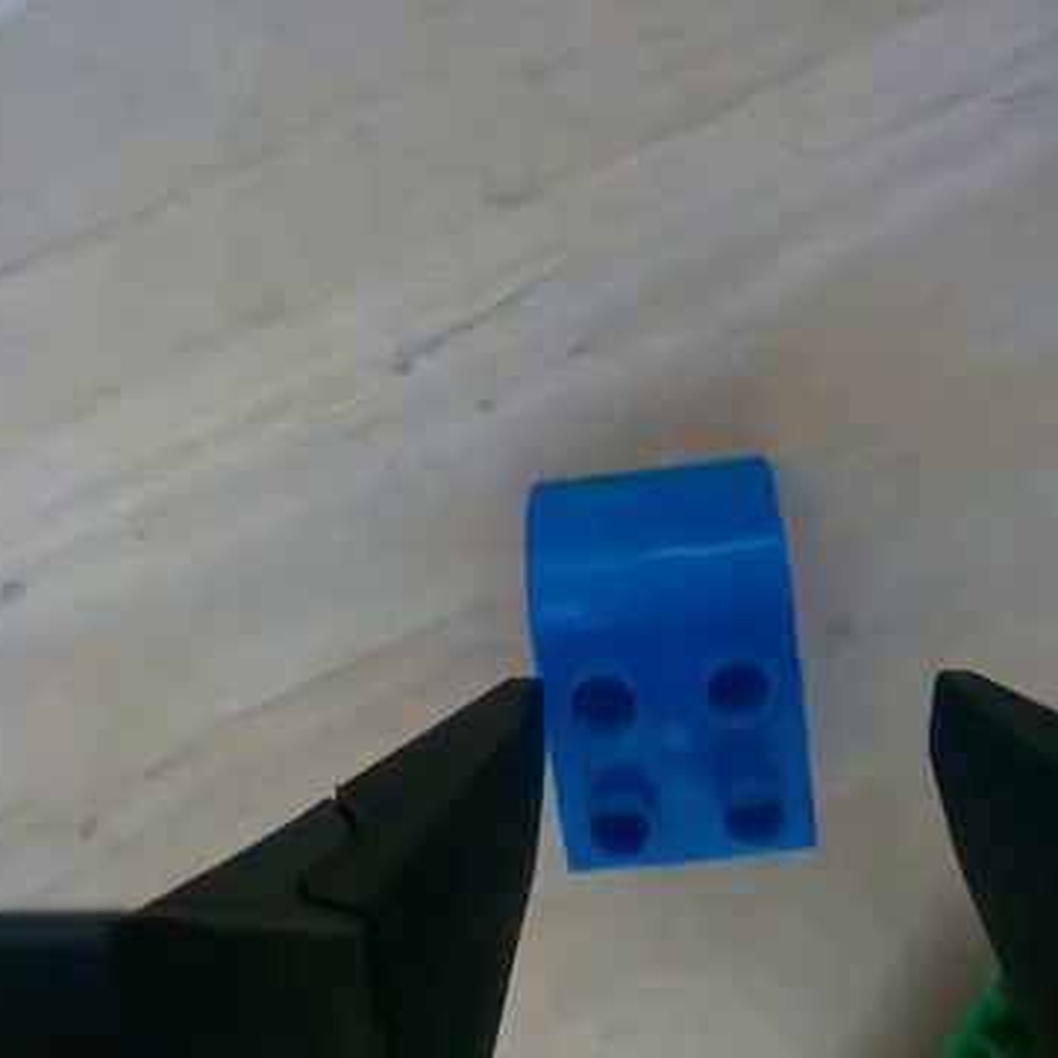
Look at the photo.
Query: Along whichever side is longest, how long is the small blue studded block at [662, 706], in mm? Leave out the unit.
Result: 47
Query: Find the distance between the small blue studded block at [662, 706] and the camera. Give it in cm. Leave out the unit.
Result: 11.0
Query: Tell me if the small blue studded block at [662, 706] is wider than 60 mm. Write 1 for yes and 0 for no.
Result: 0
